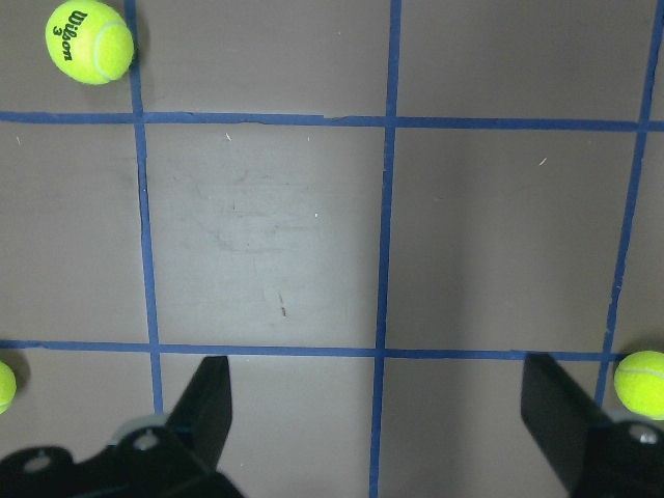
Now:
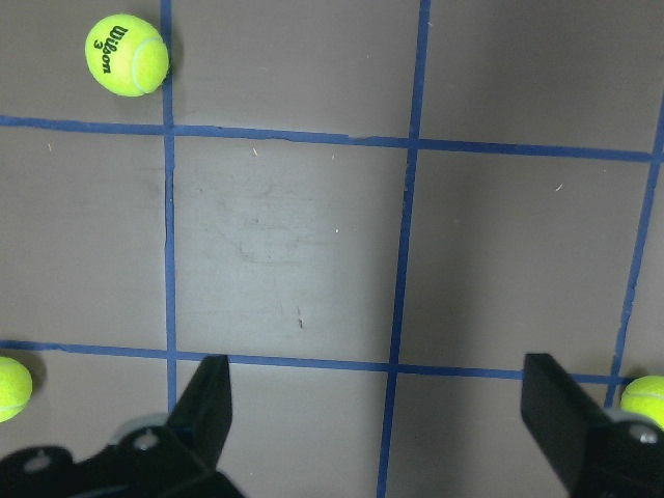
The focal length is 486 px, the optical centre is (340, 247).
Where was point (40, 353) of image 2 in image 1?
[23, 351]
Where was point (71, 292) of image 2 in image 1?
[49, 288]
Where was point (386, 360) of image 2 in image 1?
[372, 345]
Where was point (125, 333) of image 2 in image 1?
[106, 328]
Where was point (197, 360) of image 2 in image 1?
[182, 353]
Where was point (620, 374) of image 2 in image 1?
[613, 350]
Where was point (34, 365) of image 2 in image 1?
[17, 364]
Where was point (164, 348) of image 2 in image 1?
[146, 341]
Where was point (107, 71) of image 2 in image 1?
[68, 58]
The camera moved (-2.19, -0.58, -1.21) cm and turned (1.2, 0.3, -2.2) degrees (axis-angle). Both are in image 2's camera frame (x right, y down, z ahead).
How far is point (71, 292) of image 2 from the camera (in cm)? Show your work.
Same point in image 1: (49, 288)
Lens distortion: small
With the camera's turn undone = (49, 288) rotated by (-1.2, -0.3, 2.2) degrees = (43, 287)
Disparity in x = 43 - 71 = -28 px
Pixels from centre = 43 - 340 = -297 px
Depth = (focal length * move right - pixels from centre * move ahead) / disparity = (486 * (-2.19) - (-297) * (-1.21)) / (-28) = (-1064.34 - 359.37) / (-28) = -1423.71 / (-28) = 50.8 cm
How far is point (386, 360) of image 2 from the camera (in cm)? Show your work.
Same point in image 1: (372, 345)
Lens distortion: small
With the camera's turn undone = (372, 345) rotated by (-1.2, -0.3, 2.2) degrees = (366, 357)
Disparity in x = 366 - 386 = -20 px
Pixels from centre = 366 - 340 = 26 px
Depth = (focal length * move right - pixels from centre * move ahead) / disparity = (486 * (-2.19) - 26 * (-1.21)) / (-20) = (-1064.34 - (-31.46)) / (-20) = -1032.88 / (-20) = 51.6 cm
